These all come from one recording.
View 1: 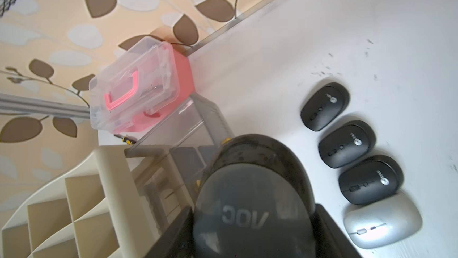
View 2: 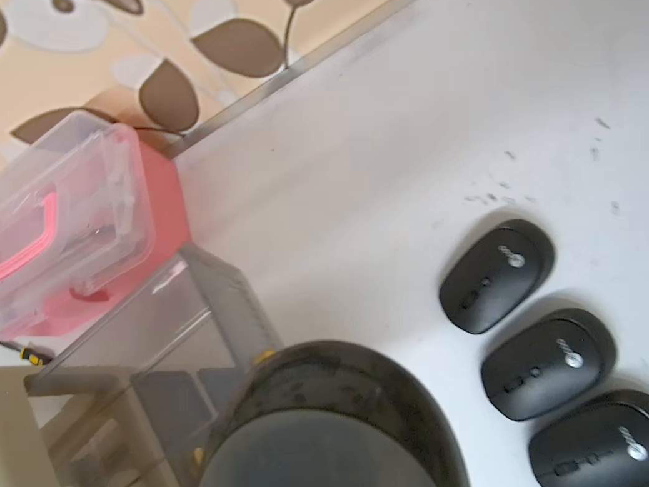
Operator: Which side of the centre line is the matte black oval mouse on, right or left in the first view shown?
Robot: Right
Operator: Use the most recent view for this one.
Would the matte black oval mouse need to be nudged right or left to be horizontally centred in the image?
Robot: Left
